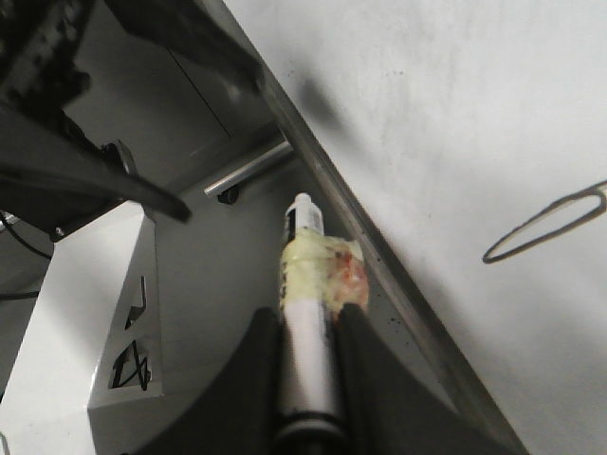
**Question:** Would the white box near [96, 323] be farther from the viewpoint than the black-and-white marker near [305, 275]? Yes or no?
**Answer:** Yes

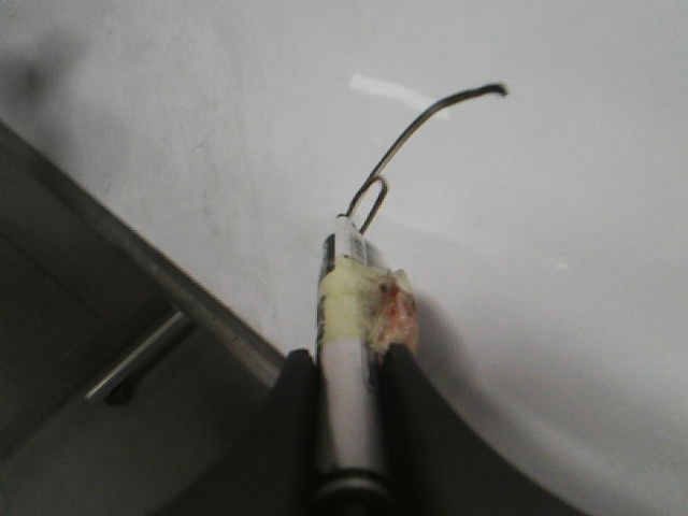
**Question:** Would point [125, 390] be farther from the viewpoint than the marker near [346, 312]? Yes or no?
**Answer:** Yes

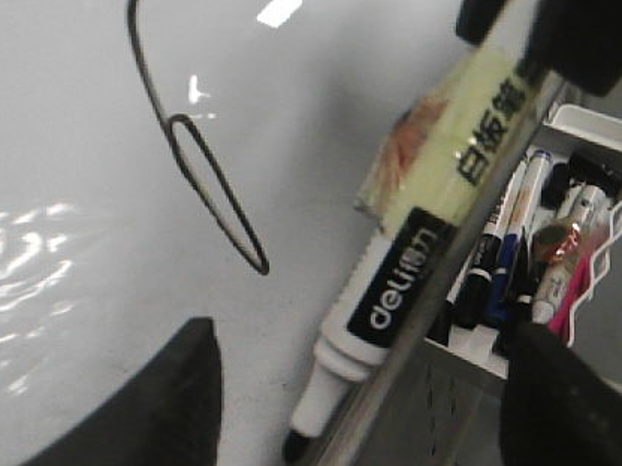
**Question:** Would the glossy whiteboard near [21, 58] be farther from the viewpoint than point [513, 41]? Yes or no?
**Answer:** Yes

